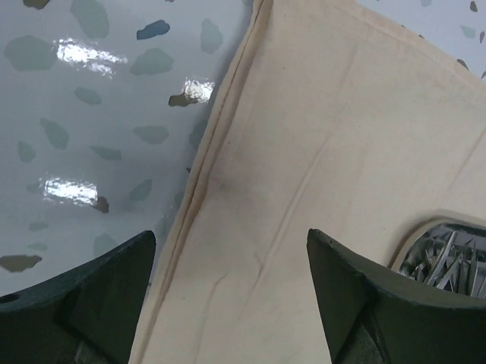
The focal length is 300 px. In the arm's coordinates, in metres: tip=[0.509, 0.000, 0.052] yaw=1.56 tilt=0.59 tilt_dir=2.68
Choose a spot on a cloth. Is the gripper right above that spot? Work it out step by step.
Cloth: pixel (345, 132)
Spot straight below the gripper: (217, 207)
Offset right in the picture ≈ 0.084 m
Offset up in the picture ≈ 0.043 m
Picture right, in the arm's axes = (cos(yaw), sin(yaw)) = (cos(1.56), sin(1.56)) = (0.011, 1.000)
Picture up, in the arm's axes = (-sin(yaw), cos(yaw)) = (-1.000, 0.011)
Move = offset right × picture right + offset up × picture up = 0.084 × (0.011, 1.000) + 0.043 × (-1.000, 0.011) = (-0.042, 0.084) m
Goal = tip + move = (0.509, 0.000) + (-0.042, 0.084) = (0.467, 0.084) m
Length of the move = √((-0.042)² + 0.084²) = 0.094 m
Lined up (within 0.02 m)? 0.094 ≥ 0.02, so no
